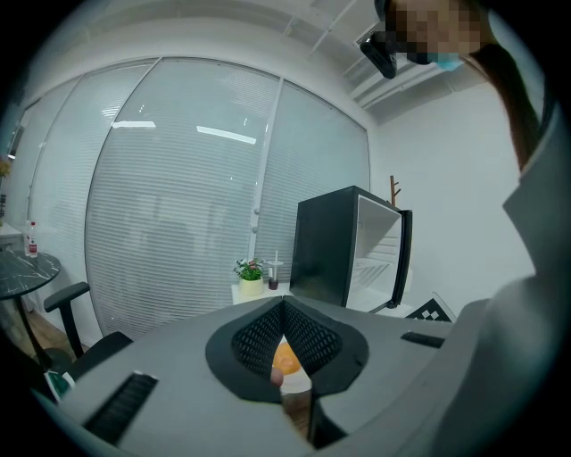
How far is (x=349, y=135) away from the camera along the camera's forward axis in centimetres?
110.4

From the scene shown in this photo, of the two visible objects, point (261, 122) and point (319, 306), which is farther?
point (261, 122)

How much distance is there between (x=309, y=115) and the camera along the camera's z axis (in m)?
0.909

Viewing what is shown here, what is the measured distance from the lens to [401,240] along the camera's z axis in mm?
526

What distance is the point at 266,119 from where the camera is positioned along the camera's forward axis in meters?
0.765

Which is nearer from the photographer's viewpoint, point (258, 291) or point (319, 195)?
point (258, 291)

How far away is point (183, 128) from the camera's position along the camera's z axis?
22.17 inches

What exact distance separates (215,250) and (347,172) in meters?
1.171

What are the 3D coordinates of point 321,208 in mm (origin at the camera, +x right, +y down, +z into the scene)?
(142, -76, 505)

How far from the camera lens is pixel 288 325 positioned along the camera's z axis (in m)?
0.092

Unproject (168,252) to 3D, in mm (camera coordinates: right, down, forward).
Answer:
(-610, 126, 569)

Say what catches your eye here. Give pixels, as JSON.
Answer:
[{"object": "food", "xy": [286, 359]}]

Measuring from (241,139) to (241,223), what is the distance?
51.2cm

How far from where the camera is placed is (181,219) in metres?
0.599

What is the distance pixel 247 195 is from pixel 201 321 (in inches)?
28.90

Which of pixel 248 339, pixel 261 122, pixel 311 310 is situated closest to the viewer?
pixel 248 339

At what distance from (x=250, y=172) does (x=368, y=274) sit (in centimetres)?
88.3

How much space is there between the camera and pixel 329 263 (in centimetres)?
43.1
